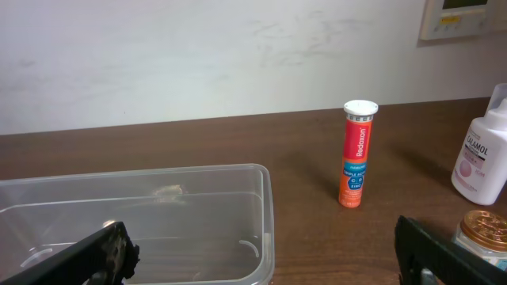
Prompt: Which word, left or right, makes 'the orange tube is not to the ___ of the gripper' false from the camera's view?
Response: right

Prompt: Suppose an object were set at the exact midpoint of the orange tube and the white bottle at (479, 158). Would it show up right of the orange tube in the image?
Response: yes

